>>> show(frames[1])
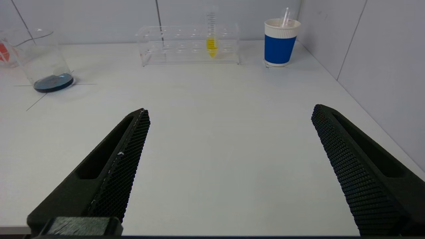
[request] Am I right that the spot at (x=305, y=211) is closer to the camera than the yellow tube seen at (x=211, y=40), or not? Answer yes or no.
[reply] yes
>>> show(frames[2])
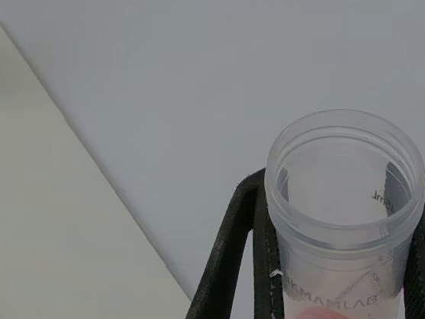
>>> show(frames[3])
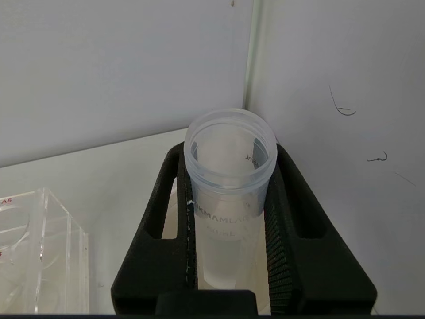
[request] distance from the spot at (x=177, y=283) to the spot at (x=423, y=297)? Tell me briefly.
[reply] Looks like 15.7 cm.
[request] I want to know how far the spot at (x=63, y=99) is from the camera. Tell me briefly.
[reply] Estimated at 25.7 cm.
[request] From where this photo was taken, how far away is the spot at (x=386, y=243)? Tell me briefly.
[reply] Somewhere near 17.6 cm.
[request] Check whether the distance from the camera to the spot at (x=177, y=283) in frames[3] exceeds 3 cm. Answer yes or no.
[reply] yes
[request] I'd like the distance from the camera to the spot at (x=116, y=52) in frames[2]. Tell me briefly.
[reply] I'd estimate 44.8 cm.
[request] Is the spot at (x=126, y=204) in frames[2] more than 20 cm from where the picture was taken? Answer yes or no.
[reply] yes
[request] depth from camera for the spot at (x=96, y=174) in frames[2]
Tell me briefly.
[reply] Its depth is about 47.1 cm.
